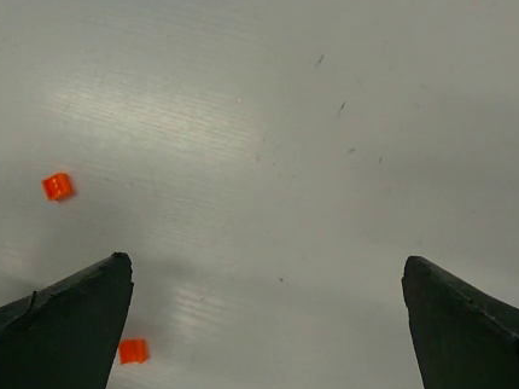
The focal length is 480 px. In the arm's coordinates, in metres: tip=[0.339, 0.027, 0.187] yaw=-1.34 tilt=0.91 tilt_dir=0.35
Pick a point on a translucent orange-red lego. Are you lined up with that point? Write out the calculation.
Translucent orange-red lego: at (57, 185)
Going straight down, the gripper lands at: (315, 239)
Error right in the picture ≈ -0.188 m
Error up in the picture ≈ 0.037 m
Picture right, in the arm's axes = (cos(yaw), sin(yaw)) = (cos(-1.34), sin(-1.34)) = (0.229, -0.973)
Picture up, in the arm's axes = (-sin(yaw), cos(yaw)) = (0.973, 0.229)
Move = error right × picture right + error up × picture up = -0.188 × (0.229, -0.973) + 0.037 × (0.973, 0.229) = (-0.007, 0.191) m
Target = tip + move = (0.339, 0.027) + (-0.007, 0.191) = (0.332, 0.218) m
Distance to move = √((-0.007)² + 0.191²) = 0.191 m
Lined up (within 0.02 m)? 0.191 ≥ 0.02, so no
